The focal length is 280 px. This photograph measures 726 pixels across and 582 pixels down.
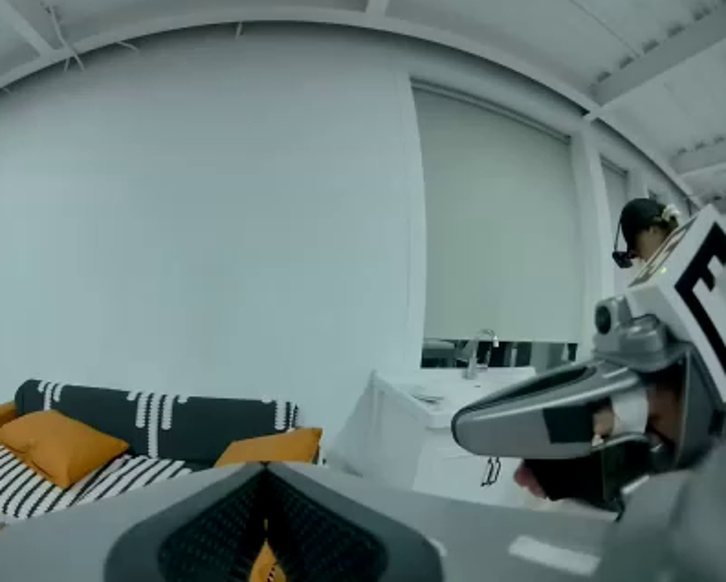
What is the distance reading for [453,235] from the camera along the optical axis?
1.60 meters

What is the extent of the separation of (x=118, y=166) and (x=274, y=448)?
1.58 m

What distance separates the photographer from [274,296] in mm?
1217

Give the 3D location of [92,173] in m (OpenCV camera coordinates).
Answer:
(-1.375, -0.722, 0.998)

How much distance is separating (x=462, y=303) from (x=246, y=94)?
160.6cm

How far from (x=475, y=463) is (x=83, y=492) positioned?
1.47 m

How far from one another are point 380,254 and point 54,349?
1832 mm

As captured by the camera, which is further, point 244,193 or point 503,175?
point 503,175

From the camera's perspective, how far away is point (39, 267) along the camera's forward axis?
2.830 feet

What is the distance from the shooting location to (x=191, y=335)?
3.606 feet

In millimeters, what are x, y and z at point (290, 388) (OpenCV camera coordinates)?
(-324, 456, 1209)

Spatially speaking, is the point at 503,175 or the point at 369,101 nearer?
the point at 369,101

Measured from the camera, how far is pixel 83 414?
0.80 metres

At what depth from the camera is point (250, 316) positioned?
3.876 ft

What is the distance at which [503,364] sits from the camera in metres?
1.66

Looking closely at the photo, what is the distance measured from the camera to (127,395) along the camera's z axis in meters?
0.94

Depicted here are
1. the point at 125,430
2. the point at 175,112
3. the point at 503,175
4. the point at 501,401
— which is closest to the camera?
the point at 501,401

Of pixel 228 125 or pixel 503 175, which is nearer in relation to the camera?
pixel 228 125

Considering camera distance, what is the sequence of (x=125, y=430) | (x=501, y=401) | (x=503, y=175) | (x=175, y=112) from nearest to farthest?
(x=501, y=401) < (x=125, y=430) < (x=175, y=112) < (x=503, y=175)

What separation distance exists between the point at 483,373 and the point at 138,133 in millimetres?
2251

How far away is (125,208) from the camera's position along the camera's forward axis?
1046 millimetres

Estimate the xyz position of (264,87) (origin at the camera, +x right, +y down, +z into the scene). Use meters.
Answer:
(-0.442, -1.111, 1.280)

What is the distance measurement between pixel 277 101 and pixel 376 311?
1.18 meters
